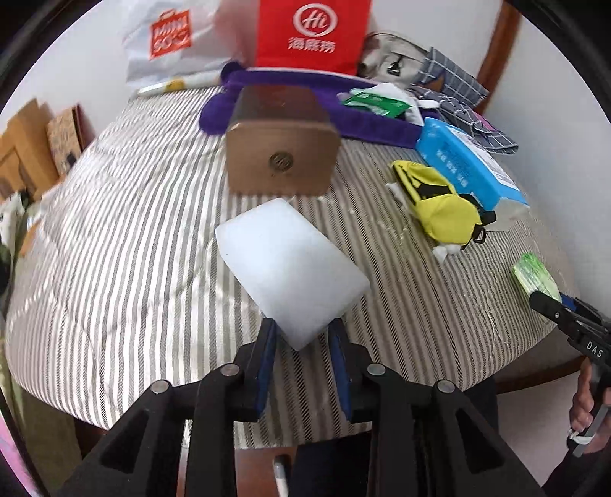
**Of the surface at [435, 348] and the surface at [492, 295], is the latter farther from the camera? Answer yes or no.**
Yes

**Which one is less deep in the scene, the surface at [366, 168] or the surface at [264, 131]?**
The surface at [264, 131]

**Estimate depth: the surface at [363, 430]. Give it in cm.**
Roughly 10.7 cm

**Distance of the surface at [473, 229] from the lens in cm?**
Roughly 15.8 cm

